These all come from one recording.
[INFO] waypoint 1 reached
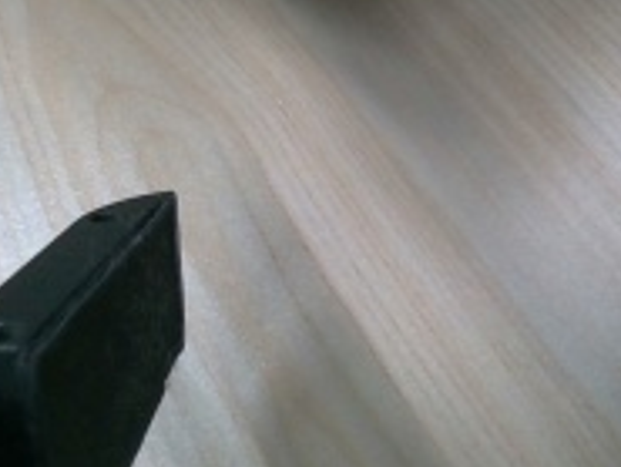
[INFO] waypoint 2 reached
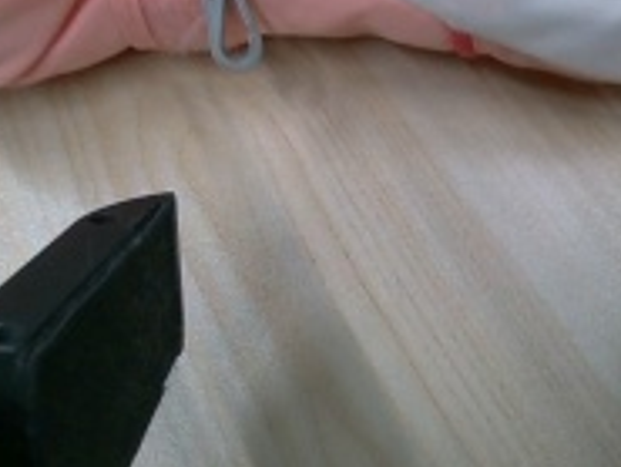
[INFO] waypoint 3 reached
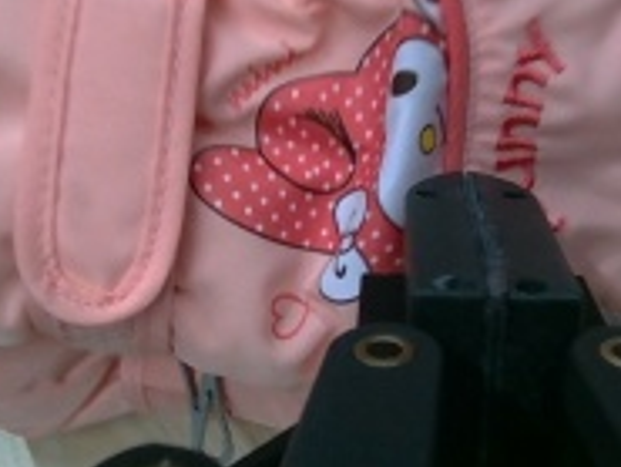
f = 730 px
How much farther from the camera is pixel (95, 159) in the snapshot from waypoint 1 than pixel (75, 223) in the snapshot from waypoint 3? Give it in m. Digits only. 0.044
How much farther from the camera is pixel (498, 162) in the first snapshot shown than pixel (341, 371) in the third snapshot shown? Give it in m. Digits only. 0.059
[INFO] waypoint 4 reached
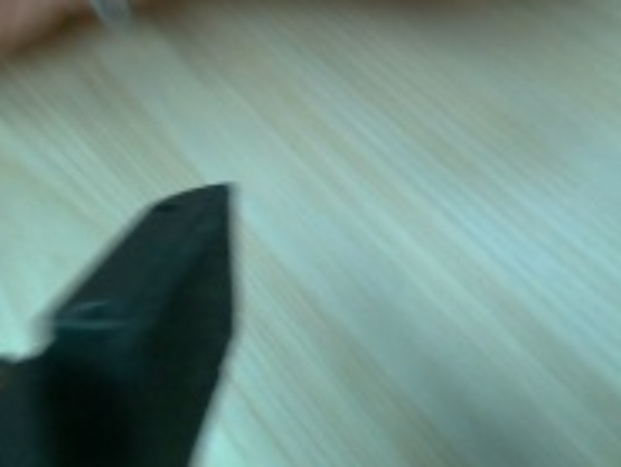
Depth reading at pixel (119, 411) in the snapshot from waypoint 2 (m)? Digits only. 0.078
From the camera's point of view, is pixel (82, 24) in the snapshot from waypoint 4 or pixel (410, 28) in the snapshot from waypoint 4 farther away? pixel (82, 24) in the snapshot from waypoint 4
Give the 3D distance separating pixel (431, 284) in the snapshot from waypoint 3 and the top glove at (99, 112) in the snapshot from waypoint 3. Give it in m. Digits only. 0.057
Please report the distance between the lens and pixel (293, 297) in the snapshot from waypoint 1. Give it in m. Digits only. 0.125
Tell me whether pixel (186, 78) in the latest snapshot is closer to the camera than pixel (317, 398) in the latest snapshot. No.
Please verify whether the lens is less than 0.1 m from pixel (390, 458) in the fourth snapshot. No.
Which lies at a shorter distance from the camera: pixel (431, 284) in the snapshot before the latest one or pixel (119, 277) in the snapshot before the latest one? pixel (431, 284) in the snapshot before the latest one
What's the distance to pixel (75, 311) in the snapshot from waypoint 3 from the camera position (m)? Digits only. 0.096
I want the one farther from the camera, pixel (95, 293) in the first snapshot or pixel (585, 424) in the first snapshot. pixel (585, 424) in the first snapshot
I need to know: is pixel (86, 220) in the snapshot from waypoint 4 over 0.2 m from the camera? No.
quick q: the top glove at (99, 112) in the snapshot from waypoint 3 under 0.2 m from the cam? Yes.
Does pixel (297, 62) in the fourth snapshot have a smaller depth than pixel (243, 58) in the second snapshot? No.
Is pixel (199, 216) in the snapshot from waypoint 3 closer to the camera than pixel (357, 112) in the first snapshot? Yes.
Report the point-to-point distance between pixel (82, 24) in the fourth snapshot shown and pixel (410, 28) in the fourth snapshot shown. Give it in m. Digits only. 0.090
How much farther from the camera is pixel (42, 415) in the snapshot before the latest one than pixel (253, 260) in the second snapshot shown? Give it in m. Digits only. 0.026
